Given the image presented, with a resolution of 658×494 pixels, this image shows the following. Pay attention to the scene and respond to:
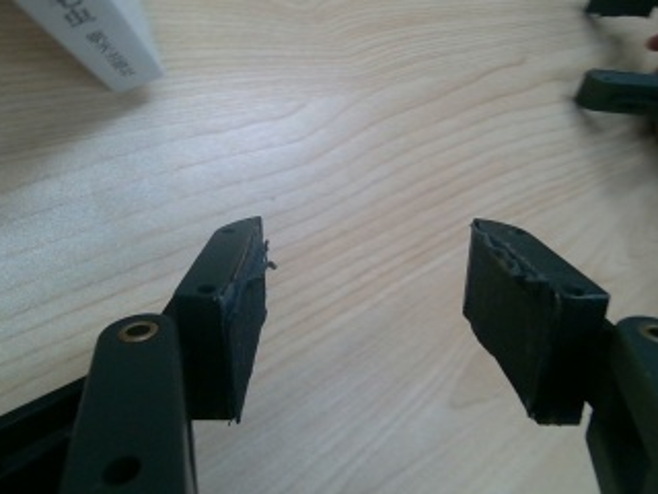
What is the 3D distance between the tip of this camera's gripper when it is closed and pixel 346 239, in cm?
5.4

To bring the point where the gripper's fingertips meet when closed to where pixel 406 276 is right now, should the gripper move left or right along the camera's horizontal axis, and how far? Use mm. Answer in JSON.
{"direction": "right", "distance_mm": 22}

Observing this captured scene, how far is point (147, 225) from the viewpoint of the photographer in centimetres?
12.9

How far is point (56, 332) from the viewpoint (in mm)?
113

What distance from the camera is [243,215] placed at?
146 mm

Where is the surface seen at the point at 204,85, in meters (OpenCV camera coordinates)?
(-0.042, -0.054, 0.147)

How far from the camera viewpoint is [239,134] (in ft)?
0.494

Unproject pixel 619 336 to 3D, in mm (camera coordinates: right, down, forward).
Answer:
(44, 14, 68)

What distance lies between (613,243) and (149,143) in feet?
0.857

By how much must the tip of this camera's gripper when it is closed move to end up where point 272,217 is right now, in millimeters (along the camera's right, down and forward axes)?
(-28, -17, 39)

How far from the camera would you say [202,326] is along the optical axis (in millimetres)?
74

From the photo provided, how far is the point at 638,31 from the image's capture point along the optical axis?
348mm

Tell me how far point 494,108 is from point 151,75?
173 millimetres

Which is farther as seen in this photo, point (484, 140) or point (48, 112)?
point (484, 140)

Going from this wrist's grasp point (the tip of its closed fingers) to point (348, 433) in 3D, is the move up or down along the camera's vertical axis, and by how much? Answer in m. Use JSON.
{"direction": "down", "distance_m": 0.056}

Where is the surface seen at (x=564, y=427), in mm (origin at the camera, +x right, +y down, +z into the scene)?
(110, 84, 208)

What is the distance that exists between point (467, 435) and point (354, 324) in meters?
0.068

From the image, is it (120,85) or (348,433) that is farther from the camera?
(348,433)

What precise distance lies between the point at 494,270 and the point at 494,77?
0.598 ft

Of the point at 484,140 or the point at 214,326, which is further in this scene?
the point at 484,140

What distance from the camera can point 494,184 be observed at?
0.218 meters

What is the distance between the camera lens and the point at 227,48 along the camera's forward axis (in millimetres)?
155

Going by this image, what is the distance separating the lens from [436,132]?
0.669 ft

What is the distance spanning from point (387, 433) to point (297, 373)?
0.138 feet

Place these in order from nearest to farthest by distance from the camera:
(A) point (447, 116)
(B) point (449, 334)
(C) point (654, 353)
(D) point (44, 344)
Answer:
1. (C) point (654, 353)
2. (D) point (44, 344)
3. (B) point (449, 334)
4. (A) point (447, 116)

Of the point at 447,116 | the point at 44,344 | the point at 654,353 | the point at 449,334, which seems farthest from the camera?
the point at 447,116

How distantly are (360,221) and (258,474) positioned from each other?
9.3 centimetres
